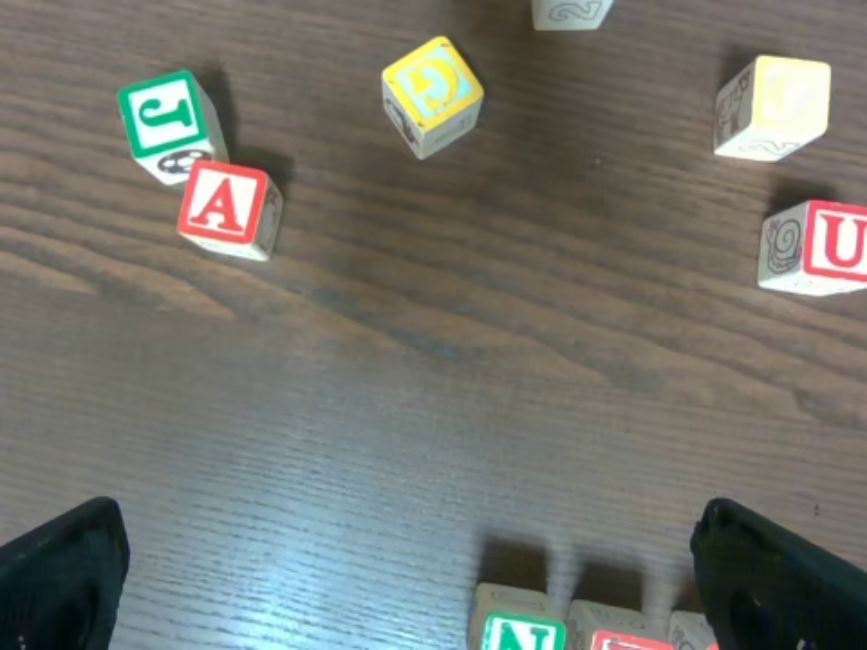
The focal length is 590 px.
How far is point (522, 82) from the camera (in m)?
0.259
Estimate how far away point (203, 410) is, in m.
0.248
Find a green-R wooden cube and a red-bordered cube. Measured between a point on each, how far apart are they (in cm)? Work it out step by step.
Green-R wooden cube: at (167, 105), depth ≈ 22.6 cm
Red-bordered cube: at (230, 210), depth ≈ 22.2 cm
Offset across the image ≈ 4.9 cm
Depth offset = 22.6 − 22.2 = 0.4 cm
Total distance = √(offset across the image² + depth offset²) = √(4.9² + 0.4²) = 4.9 cm
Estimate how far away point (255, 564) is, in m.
0.243
